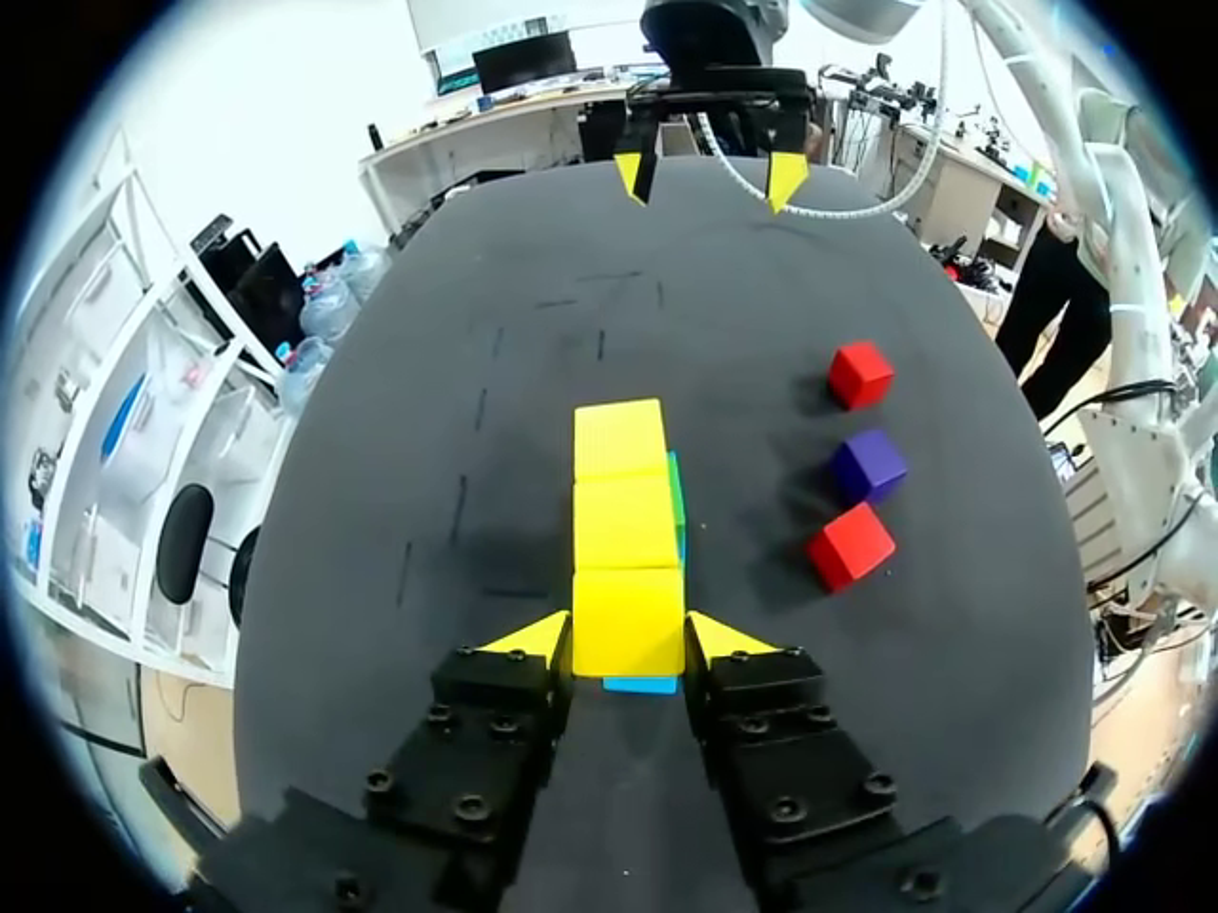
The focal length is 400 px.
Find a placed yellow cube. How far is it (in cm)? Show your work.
Pixel: (623, 514)
Edges: (575, 525), (671, 520)
Apparent size = √((671 - 575)² + (525 - 520)²) = 96 px
Physical size ≈ 2.7 cm
Depth = focal length × physical size / apparent size = 400 × 2.7 / 96 = 11.2 cm
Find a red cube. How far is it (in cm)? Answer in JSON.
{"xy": [861, 371], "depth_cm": 21.3}
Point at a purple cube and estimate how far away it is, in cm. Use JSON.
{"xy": [868, 466], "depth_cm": 18.2}
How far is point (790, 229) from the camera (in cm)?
35.7
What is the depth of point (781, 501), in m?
0.212
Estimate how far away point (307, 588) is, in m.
0.207
